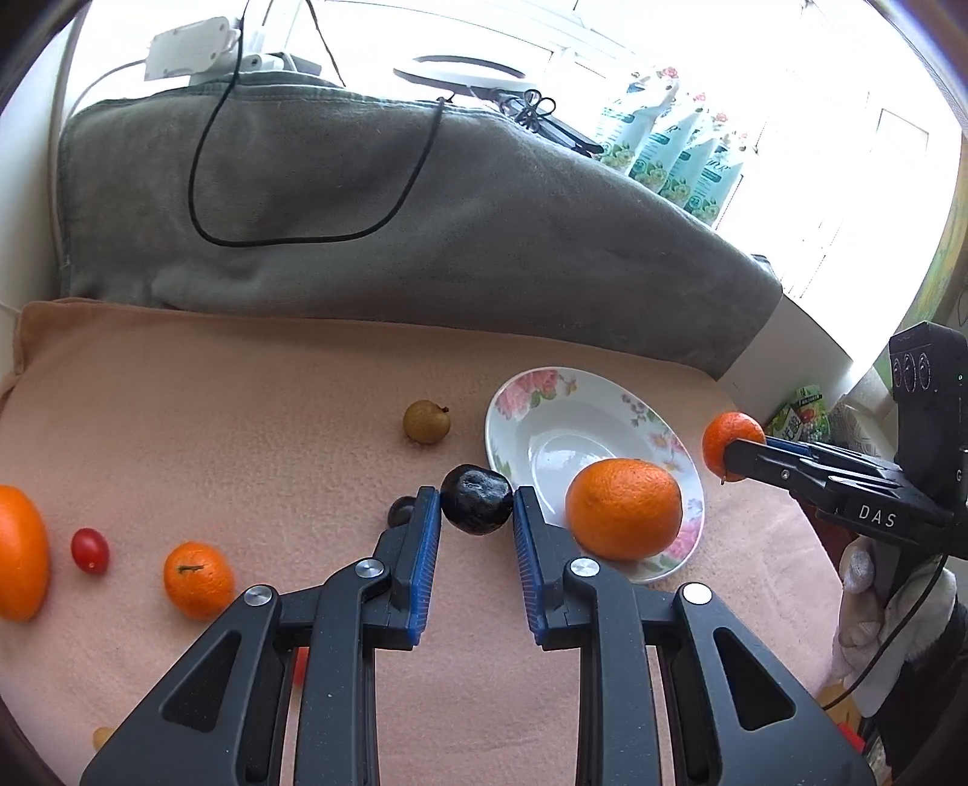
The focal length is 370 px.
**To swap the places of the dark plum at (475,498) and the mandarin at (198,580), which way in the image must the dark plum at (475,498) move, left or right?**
left

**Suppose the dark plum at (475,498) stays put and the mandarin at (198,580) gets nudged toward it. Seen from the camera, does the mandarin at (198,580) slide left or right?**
right

